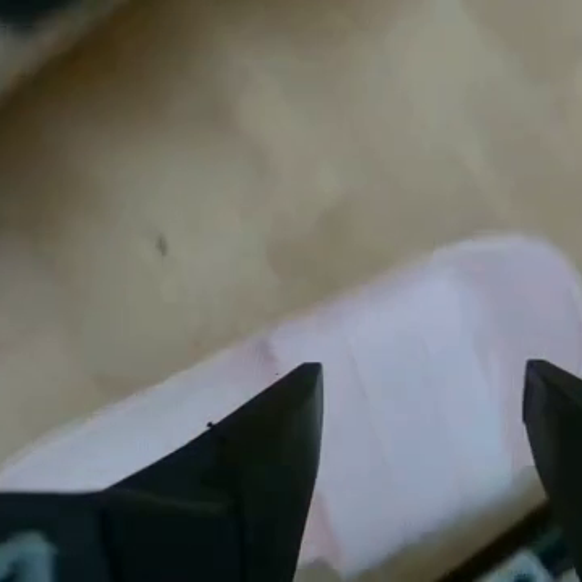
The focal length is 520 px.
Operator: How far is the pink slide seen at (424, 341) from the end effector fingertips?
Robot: The pink slide seen at (424, 341) is 4.4 in away.
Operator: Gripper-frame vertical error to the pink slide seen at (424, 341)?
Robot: The gripper's vertical error to the pink slide seen at (424, 341), expressed in its own frame, is 1.6 in down.
